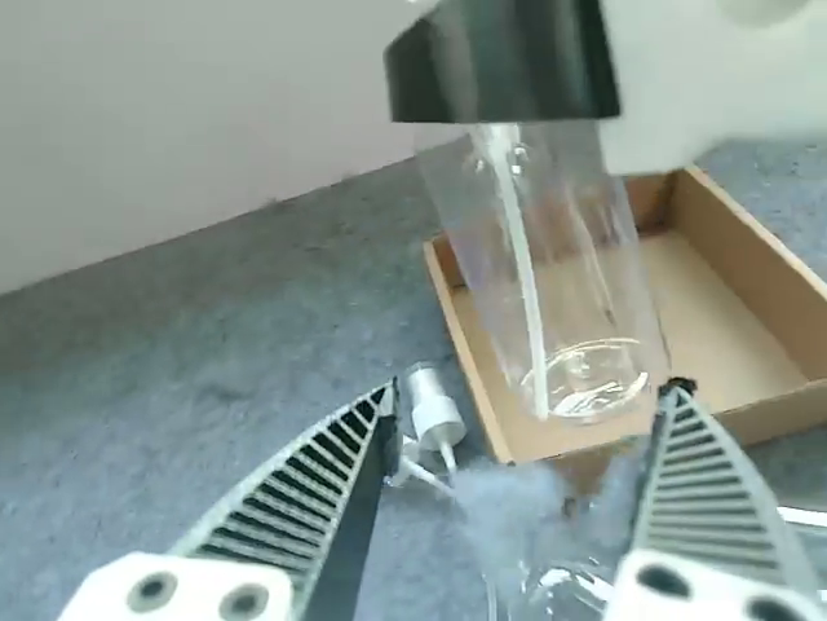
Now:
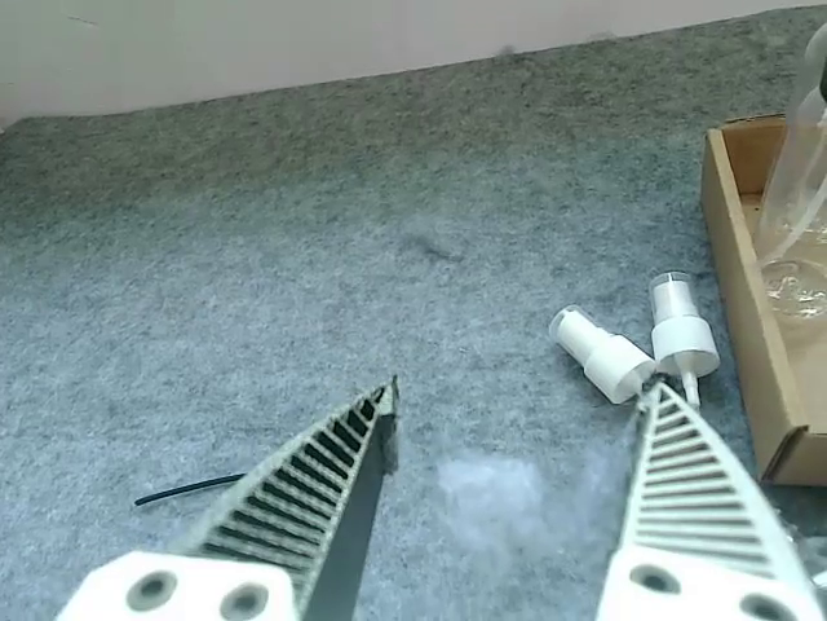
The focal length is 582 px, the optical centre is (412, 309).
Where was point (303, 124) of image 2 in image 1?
[89, 304]
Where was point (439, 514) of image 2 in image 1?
out of view
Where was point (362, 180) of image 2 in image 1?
[153, 343]
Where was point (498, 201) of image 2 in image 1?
[280, 333]
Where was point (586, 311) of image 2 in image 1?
hidden
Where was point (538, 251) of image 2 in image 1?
[319, 370]
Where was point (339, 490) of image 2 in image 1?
on the gripper
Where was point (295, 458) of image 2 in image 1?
on the gripper
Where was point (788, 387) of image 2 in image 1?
[497, 436]
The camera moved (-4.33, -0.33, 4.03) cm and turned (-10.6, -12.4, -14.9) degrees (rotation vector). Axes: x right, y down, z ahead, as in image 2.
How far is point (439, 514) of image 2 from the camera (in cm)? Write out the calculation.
Match in image 1: out of view, so can't triangulate
Depth by eye ≈ 22.2 cm
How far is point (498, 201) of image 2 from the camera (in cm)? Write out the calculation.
Match in image 1: (280, 333)
Lens distortion: small
Without the rotation = (280, 333) rotated by (10.6, 12.4, 14.9) degrees = (418, 208)
Disparity in x = 418 - 498 = -80 px
Pixels from centre = 418 - 412 = 6 px
Depth = (focal length · move right - pixels from centre · move ahead) / disparity = (582 · (-4.33) - 6 · 4.03) / (-80) = (-2520.06 - 24.18) / (-80) = -2544.24 / (-80) = 31.8 cm
